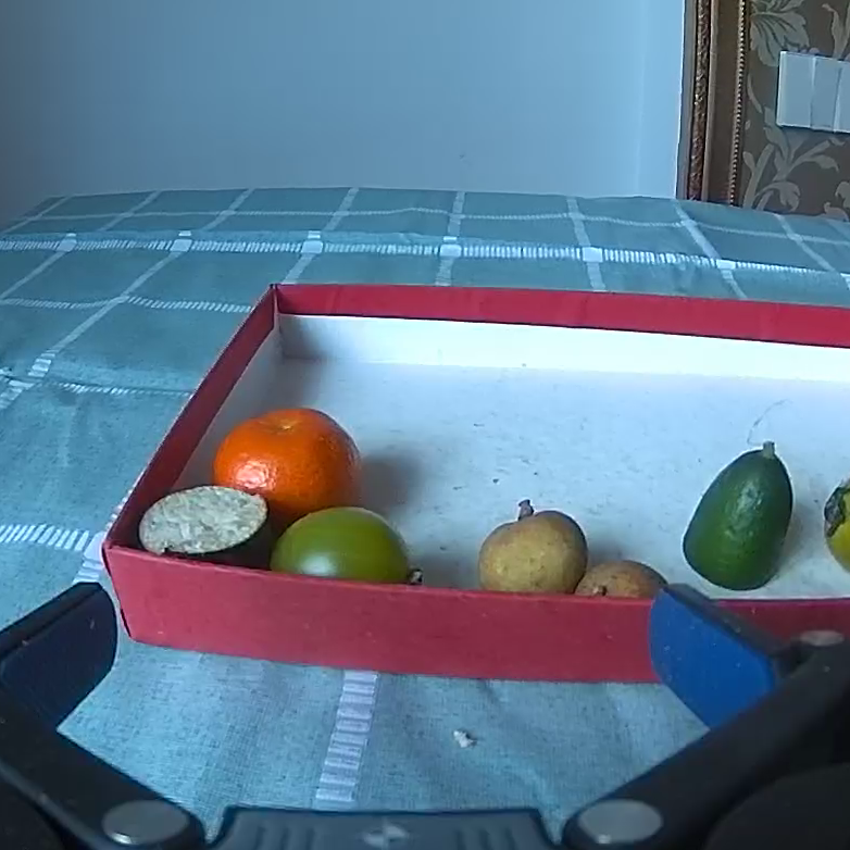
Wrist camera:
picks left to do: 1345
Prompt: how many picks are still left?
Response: There are 1345 picks left to do.

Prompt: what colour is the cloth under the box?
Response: blue-green with white lines

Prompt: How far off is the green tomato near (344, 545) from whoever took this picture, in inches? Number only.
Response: 7.6

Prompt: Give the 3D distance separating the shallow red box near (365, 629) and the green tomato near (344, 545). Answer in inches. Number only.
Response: 0.8

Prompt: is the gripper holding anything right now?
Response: No, the jaws are open with nothing between them.

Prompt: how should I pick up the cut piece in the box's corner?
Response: Grip it gently by its dark skin on the sides and keep the jaws off the exposed cut face.

